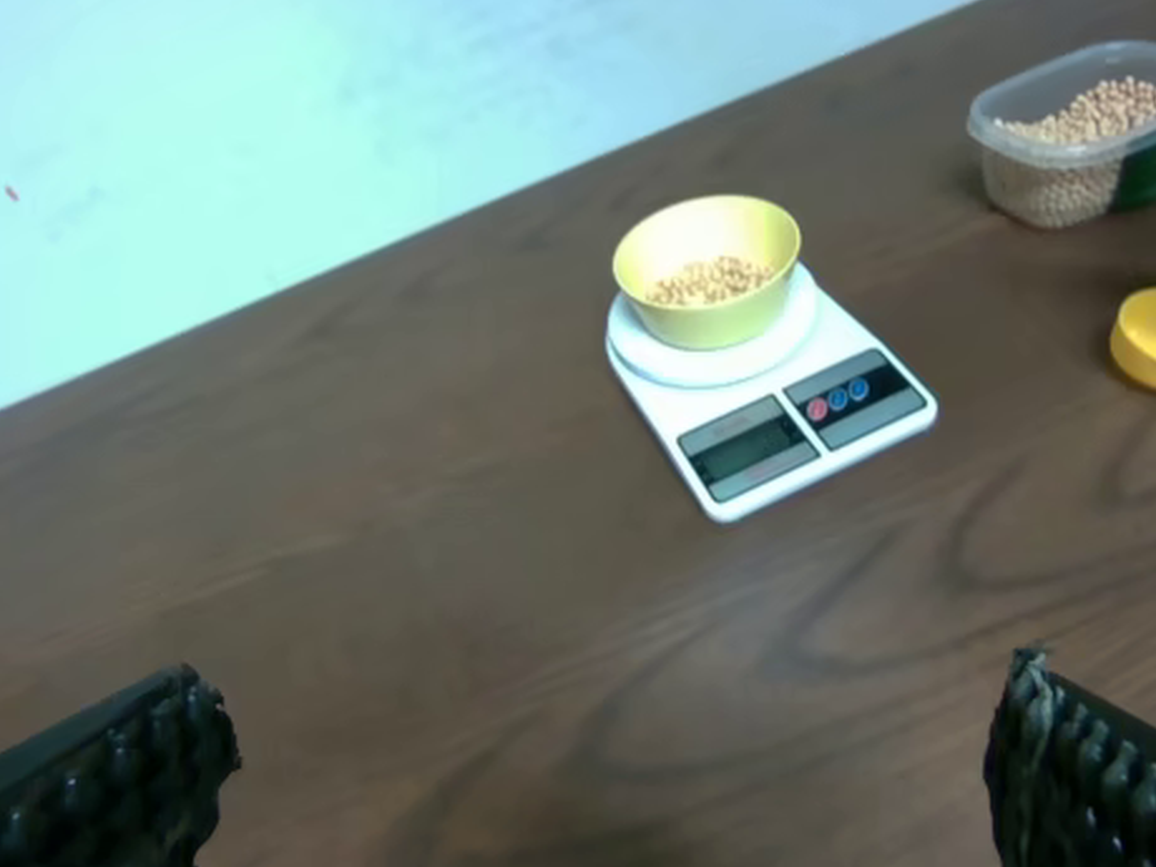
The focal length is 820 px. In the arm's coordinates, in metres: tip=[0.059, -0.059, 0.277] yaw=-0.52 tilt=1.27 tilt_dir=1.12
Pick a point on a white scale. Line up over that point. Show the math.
White scale: at (767, 410)
Spot straight below the gripper: below the image
Error right in the image ≈ 0.039 m
Error up in the image ≈ 0.320 m
Image right, in the arm's axes = (cos(yaw), sin(yaw)) = (cos(-0.52), sin(-0.52)) = (0.868, -0.497)
Image up, in the arm's axes = (-sin(yaw), cos(yaw)) = (0.497, 0.868)
Move = error right * image right + error up * image up = 0.039 * (0.868, -0.497) + 0.320 * (0.497, 0.868) = (0.193, 0.258) m
New position = tip + move = (0.059, -0.059) + (0.193, 0.258) = (0.252, 0.199) m
Length of the move = sqrt(0.193^2 + 0.258^2) = 0.322 m
Lined up to begin with (within 0.02 m)? 0.322 >= 0.02, so no
